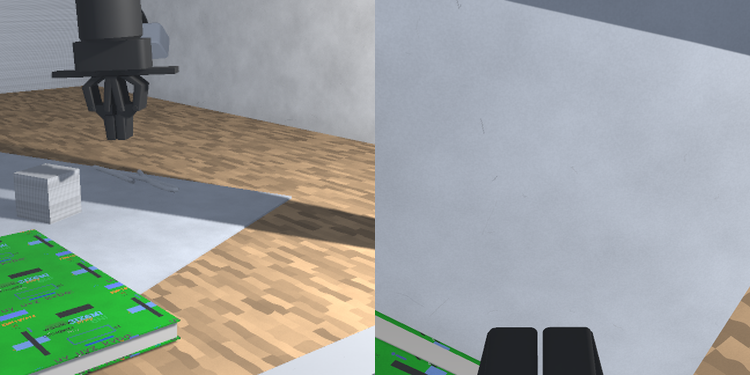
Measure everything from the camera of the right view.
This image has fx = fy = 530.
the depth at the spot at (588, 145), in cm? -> 18.2 centimeters
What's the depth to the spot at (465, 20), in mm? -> 157 millimeters
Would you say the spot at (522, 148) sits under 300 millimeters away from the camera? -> yes
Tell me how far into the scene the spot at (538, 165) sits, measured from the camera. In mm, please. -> 184 millimeters
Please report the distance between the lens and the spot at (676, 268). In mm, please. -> 214 millimeters
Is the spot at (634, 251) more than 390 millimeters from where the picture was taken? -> no
